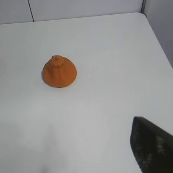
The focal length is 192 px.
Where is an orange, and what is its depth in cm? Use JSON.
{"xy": [59, 71], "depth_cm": 49.9}
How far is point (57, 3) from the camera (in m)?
0.707
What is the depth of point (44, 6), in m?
0.714
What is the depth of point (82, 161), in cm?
38.2
